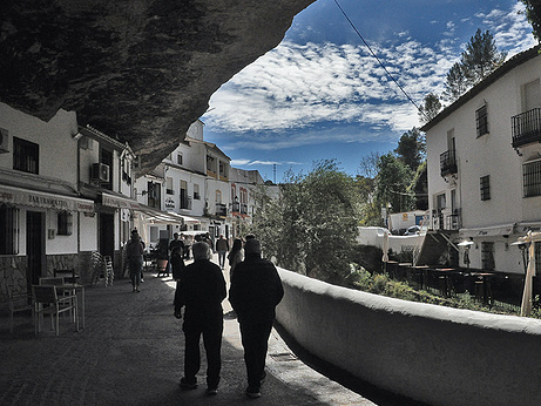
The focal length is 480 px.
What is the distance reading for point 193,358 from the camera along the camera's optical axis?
532cm

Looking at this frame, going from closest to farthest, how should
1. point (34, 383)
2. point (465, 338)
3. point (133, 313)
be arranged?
point (465, 338), point (34, 383), point (133, 313)

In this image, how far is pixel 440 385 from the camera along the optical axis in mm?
4057

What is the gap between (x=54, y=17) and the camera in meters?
9.01

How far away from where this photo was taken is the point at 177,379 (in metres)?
5.67

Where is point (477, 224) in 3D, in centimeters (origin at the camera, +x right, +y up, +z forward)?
(1003, -106, 2285)

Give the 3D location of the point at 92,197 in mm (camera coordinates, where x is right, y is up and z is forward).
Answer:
(-5731, 170, 16016)

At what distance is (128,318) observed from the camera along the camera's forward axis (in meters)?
9.97

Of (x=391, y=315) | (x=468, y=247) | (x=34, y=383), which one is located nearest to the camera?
(x=391, y=315)

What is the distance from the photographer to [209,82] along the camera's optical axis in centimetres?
1345

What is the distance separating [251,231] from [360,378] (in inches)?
558

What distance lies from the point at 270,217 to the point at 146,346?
1162 cm

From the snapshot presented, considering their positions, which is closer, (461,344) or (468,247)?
(461,344)

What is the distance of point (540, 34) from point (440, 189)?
75.7ft

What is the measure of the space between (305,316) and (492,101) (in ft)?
58.9

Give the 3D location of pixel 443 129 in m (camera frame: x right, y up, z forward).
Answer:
(10.03, 4.26, 27.47)

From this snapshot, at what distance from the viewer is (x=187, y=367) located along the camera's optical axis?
17.4 ft

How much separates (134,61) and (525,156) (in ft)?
49.5

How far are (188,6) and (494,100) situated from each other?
16.1 meters

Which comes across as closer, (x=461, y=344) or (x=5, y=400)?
(x=461, y=344)

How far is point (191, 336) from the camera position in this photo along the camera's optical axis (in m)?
5.36

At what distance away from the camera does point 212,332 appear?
5317mm

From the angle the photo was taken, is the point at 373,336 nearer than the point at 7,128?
Yes
